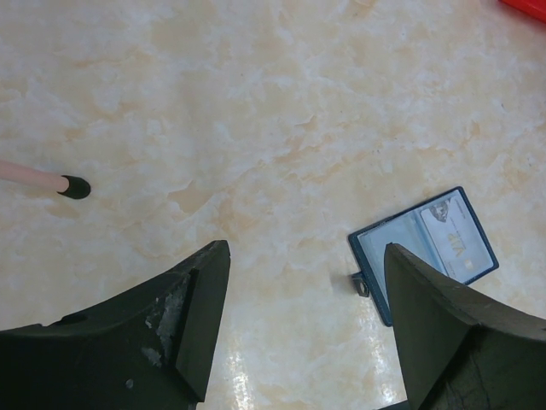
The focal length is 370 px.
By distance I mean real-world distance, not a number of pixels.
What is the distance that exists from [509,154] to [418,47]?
177mm

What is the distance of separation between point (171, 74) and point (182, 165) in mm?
98

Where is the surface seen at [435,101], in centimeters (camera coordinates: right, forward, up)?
(19.9, 43.5, 12.7)

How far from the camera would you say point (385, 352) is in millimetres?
372

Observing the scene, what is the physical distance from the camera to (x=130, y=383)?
0.230ft

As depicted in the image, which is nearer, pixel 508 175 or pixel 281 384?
pixel 281 384

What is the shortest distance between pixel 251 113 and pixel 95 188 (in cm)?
16.9

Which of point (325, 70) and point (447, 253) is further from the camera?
point (325, 70)

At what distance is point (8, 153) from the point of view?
353 mm

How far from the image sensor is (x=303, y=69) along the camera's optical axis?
41.4 centimetres

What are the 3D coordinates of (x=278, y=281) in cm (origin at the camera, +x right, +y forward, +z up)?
(0.6, 36.9, -7.6)

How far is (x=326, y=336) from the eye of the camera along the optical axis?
14.44 inches

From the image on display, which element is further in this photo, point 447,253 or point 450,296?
point 447,253

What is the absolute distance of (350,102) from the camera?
0.416m

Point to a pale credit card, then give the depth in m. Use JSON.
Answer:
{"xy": [458, 244], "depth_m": 0.395}

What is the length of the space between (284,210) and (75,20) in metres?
0.283

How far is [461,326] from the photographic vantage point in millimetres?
71

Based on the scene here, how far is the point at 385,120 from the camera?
42.0 centimetres
